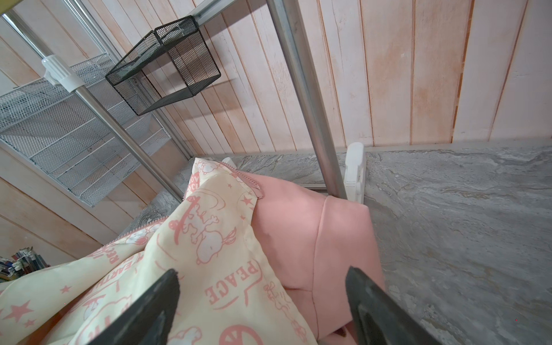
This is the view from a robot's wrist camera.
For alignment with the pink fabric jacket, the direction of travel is right.
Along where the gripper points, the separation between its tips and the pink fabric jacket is 83 mm.
